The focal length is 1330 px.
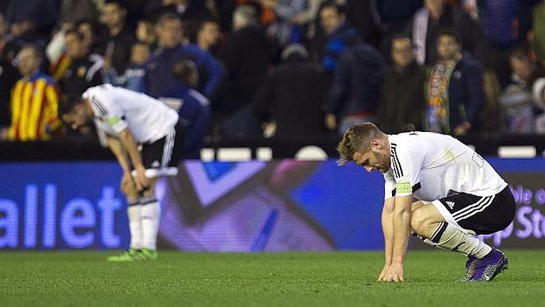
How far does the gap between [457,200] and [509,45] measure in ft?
30.4

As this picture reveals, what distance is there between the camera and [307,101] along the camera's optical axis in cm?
1794

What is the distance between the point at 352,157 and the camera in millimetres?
9852

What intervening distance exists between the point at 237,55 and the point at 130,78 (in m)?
1.61

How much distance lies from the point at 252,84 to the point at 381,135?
31.1ft

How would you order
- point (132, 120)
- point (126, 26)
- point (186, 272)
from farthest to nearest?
point (126, 26) → point (132, 120) → point (186, 272)

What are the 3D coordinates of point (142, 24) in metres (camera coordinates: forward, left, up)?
(19.59, 1.91, 1.90)

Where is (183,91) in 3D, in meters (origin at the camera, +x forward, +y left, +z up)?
(16.86, 1.13, 0.78)

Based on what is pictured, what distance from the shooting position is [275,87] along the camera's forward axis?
59.1ft

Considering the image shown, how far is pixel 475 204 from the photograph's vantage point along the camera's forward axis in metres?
10.3

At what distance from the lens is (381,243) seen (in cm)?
1634

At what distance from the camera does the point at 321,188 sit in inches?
648

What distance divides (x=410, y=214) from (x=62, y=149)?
858 centimetres

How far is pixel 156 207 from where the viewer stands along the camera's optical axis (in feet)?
47.4

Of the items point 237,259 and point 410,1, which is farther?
point 410,1

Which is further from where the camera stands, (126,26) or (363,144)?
(126,26)

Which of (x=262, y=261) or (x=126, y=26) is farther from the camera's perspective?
(x=126, y=26)

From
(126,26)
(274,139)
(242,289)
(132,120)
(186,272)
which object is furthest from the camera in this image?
(126,26)

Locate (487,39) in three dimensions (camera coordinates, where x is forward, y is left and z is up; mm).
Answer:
(19078, -3083, 1639)

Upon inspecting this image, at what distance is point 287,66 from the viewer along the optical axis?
17.9m

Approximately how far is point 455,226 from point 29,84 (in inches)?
372

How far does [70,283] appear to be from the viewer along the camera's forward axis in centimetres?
1044

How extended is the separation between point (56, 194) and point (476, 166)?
7840 millimetres
